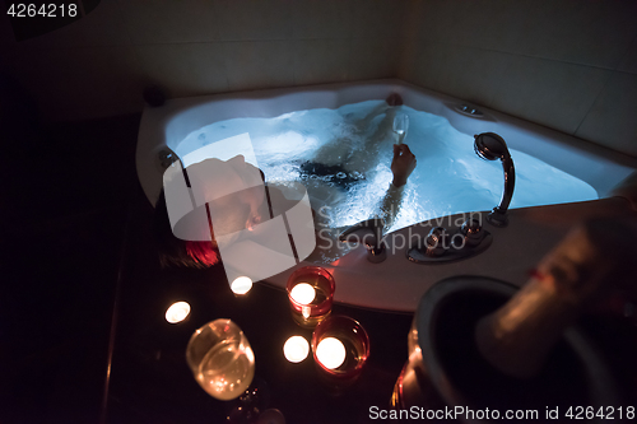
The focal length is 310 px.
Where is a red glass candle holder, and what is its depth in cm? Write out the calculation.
Position in the image: (340, 350)
Edges: (339, 316), (342, 387)
Span in the image = sqrt((342 - 339)**2 + (387 - 316)**2) = 71 px
Real span ~ 9.0 cm
Distance = focal length * real span / span in the image = 310 * 9.0 / 71 = 39.3 cm
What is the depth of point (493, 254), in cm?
51.6
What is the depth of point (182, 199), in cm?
52.3
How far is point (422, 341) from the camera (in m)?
0.239
